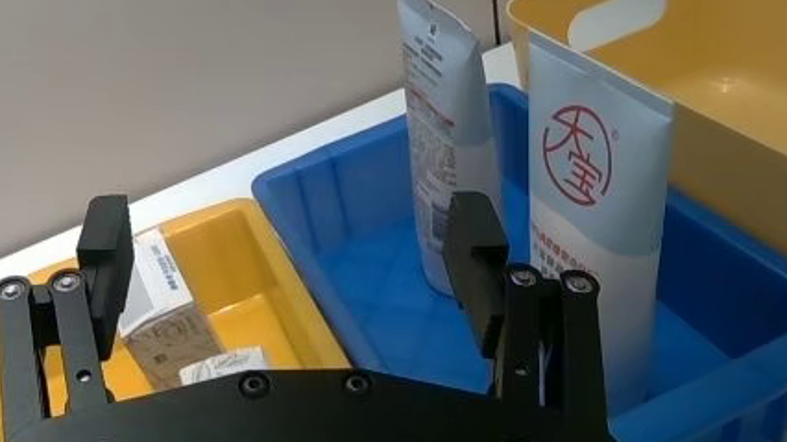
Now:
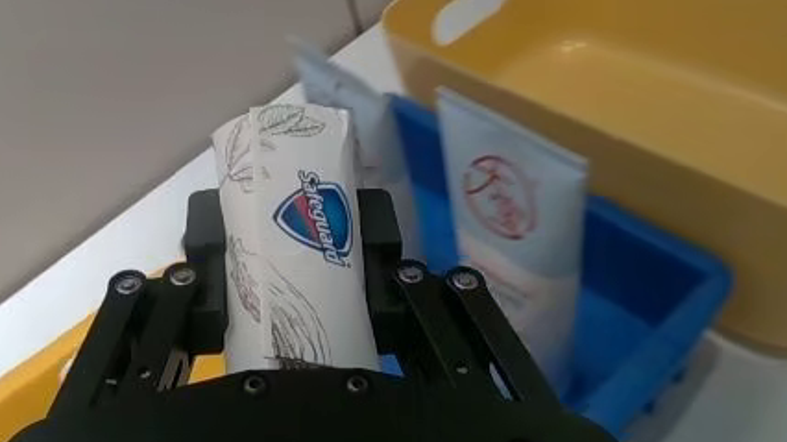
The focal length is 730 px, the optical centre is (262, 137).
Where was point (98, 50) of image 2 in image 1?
out of view
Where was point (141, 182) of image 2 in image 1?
[242, 143]
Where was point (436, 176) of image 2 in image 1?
hidden
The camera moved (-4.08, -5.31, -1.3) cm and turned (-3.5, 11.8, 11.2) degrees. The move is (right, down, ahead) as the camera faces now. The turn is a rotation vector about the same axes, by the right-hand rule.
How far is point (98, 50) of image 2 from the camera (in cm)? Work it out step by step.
In image 1: out of view, so can't triangulate
Estimated depth ~ 52.7 cm
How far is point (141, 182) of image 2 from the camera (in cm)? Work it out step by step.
In image 1: (242, 143)
Lens distortion: small
Without the rotation = (242, 143) rotated by (3.5, -11.8, -11.2) degrees = (87, 117)
Shift in y = 117 - 182 = -65 px
Pixels from centre = 117 - 137 = -20 px
Depth = (focal length * move down - pixels from centre * move ahead) / shift = (730 * (-5.31) - (-20) * (-1.3)) / (-65) = (-3876.3 - 26) / (-65) = -3902.3 / (-65) = 60.0 cm
